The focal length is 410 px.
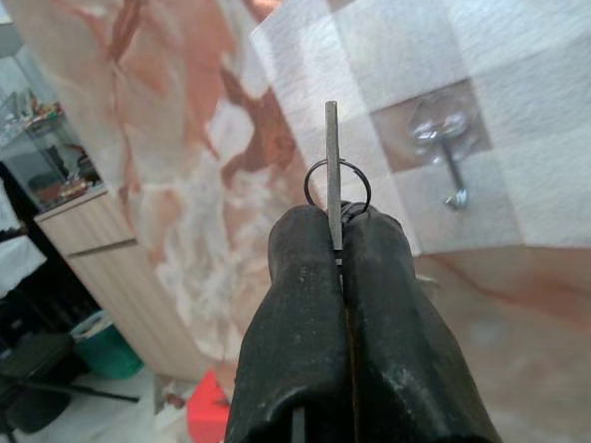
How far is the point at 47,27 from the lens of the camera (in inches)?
8.73

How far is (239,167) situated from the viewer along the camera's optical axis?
0.196 meters

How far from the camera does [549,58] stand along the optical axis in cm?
10.9

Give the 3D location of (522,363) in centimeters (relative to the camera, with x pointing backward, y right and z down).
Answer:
(-16.3, 9.3, 5.9)

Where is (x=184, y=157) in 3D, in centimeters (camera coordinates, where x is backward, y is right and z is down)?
(-21.3, -5.8, -3.3)

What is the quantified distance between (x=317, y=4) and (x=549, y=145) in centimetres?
8.8

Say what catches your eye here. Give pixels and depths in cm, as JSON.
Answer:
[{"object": "hook", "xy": [445, 154], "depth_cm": 13.8}]

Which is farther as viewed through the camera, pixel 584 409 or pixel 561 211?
pixel 584 409

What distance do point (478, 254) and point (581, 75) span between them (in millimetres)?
68

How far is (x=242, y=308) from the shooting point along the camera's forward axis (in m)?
0.250

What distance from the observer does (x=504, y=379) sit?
17.2 centimetres

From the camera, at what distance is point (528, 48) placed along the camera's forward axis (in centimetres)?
11.0

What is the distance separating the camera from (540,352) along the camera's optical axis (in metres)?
0.157

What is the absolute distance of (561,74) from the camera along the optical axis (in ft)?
0.358

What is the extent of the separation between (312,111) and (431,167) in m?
0.050

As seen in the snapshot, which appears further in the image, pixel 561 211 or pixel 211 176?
pixel 211 176

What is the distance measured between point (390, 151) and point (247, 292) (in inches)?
5.12

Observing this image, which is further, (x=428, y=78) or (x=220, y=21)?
(x=220, y=21)
